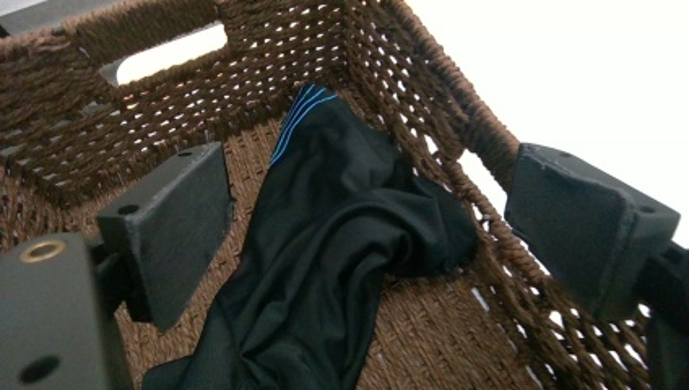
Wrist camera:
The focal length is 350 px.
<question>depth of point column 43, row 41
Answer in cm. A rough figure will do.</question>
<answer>18 cm</answer>
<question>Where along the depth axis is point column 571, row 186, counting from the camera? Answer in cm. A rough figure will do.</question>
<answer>8 cm</answer>
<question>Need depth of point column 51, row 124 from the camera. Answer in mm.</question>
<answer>219 mm</answer>
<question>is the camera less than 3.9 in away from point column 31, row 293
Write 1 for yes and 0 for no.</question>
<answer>1</answer>
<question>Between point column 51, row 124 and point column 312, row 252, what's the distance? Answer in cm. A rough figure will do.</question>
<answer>19 cm</answer>
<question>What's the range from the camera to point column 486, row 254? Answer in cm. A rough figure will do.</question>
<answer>20 cm</answer>
